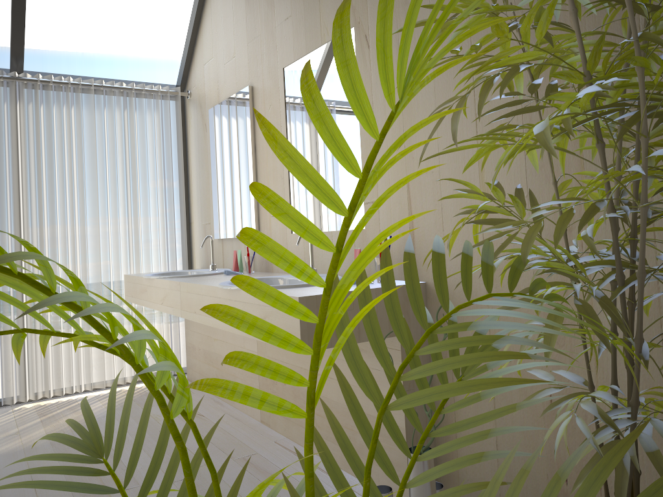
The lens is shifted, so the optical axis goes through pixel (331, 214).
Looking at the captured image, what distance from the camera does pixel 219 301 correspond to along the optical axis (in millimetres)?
2382

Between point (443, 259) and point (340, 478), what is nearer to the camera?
point (340, 478)

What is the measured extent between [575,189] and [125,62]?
46.3 ft

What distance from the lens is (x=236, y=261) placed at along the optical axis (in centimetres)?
321

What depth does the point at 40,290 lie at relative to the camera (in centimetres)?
45

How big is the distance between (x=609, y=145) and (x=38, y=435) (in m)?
3.09

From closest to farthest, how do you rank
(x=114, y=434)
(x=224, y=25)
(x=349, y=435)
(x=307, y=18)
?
1. (x=349, y=435)
2. (x=307, y=18)
3. (x=114, y=434)
4. (x=224, y=25)

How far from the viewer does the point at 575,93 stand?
2.95 ft

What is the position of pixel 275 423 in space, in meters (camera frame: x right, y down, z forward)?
(-0.28, 1.05, 2.86)

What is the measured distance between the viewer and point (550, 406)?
0.96 m

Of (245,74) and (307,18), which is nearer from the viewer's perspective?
(307,18)

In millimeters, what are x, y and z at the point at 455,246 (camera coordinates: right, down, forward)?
(424, 112, 1960)

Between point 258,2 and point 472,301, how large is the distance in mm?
2935

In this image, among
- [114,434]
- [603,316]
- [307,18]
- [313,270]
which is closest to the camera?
[313,270]

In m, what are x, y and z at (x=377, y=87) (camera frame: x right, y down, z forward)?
(0.18, -0.51, 2.31)

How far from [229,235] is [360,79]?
3312 millimetres

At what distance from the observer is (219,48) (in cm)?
372

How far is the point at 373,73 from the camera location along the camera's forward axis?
233cm

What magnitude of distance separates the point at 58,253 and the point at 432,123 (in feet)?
9.00

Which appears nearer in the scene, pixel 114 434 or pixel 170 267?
pixel 114 434

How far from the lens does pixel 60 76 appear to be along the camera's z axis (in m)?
3.76

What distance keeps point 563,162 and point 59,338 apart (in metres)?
3.50

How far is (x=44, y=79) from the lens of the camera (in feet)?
12.2
